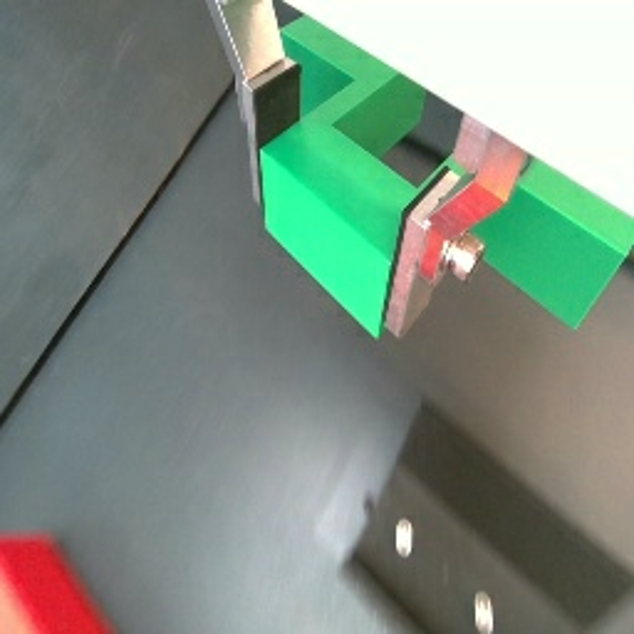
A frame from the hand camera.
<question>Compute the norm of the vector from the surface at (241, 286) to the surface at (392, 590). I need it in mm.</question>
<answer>196</answer>
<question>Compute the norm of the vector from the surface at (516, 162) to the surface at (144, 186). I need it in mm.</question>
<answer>329</answer>
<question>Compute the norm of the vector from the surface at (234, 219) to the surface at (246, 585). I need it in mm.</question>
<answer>214</answer>
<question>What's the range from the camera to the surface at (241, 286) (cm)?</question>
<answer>31.5</answer>
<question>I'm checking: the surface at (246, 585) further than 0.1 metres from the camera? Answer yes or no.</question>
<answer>yes</answer>
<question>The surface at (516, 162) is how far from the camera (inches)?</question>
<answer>3.6</answer>
